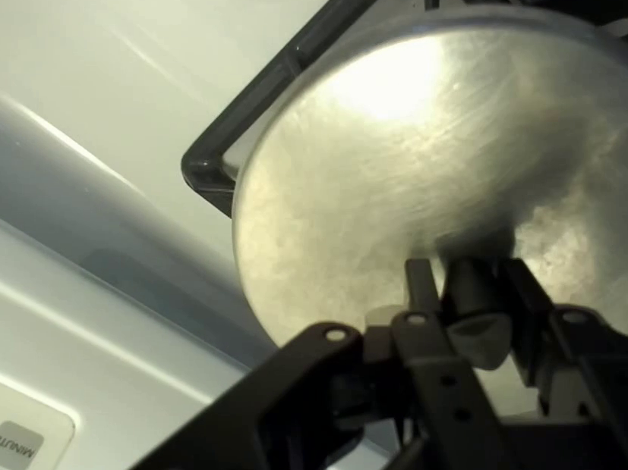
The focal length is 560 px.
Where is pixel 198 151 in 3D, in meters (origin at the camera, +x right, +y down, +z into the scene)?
(-0.076, -0.056, 0.378)

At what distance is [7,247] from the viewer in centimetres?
27.5

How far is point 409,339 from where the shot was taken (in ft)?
0.389

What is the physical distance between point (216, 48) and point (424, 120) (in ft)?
0.766

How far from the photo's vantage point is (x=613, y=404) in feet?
0.286

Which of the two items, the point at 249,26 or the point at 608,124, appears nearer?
the point at 608,124

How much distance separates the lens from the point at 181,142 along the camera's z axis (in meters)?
0.380

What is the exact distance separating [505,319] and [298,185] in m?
0.068

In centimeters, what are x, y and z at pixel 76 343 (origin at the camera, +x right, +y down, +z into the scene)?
(-11.2, 5.2, 27.7)

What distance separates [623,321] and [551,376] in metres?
0.071

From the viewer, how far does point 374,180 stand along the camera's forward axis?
0.156 m

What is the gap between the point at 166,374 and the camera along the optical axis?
29.3cm

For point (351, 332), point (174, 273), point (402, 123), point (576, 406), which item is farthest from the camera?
point (174, 273)

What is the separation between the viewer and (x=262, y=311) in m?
0.189

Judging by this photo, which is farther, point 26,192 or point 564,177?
point 26,192

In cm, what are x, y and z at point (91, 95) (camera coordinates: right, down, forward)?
(-13.9, -8.8, 36.6)

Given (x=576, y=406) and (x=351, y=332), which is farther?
(x=351, y=332)

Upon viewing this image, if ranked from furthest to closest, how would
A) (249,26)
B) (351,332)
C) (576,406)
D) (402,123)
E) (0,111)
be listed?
(0,111), (249,26), (402,123), (351,332), (576,406)

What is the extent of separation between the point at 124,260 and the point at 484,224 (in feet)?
1.083

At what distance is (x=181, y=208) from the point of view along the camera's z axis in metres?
0.406

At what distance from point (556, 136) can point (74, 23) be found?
30.2 cm

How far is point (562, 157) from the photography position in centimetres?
14.6

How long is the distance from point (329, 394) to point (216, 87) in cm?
28.1
